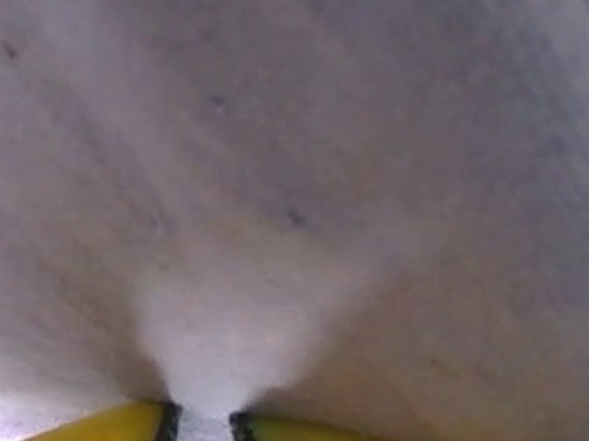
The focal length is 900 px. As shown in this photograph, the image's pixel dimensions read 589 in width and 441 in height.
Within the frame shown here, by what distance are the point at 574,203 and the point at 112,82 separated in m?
0.035

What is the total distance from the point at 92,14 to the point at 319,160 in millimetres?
20

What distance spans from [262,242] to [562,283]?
0.024 meters

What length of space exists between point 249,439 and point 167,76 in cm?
3.8

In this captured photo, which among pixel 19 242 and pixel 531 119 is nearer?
pixel 531 119

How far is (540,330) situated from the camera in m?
0.074

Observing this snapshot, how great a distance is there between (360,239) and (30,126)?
2.9 cm

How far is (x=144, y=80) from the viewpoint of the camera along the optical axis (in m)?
0.068

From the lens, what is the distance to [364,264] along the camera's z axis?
0.075 m

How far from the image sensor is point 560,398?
0.079 metres

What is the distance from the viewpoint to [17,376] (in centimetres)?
9.8

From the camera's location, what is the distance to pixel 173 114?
69mm

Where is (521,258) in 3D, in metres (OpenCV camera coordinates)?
(0.017, 0.003, 0.070)

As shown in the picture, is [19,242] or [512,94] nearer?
[512,94]

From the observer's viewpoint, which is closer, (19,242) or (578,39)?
(578,39)

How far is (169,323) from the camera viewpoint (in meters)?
0.087

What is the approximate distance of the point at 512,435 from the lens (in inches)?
3.28

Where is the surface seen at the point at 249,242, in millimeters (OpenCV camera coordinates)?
(-4, 2, 78)

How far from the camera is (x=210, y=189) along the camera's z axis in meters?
0.074

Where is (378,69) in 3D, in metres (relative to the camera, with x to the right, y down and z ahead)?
(0.006, -0.010, 0.062)
